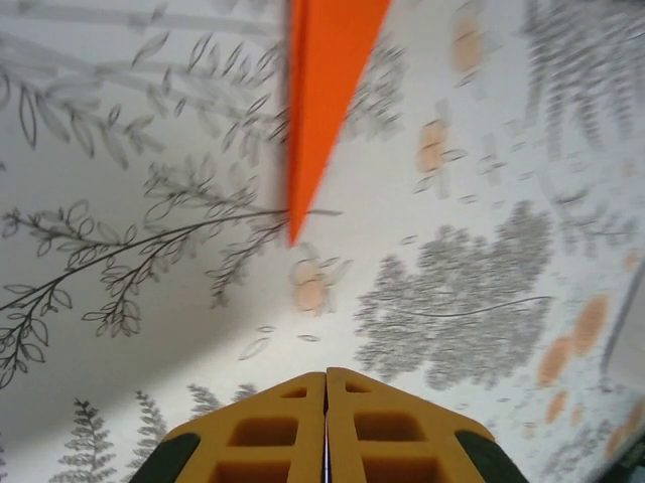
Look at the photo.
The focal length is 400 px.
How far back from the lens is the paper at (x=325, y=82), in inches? 3.9
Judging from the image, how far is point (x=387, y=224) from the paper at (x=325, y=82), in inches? 2.0
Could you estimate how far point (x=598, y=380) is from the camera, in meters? 0.270
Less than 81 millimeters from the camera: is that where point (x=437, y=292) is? Nope.
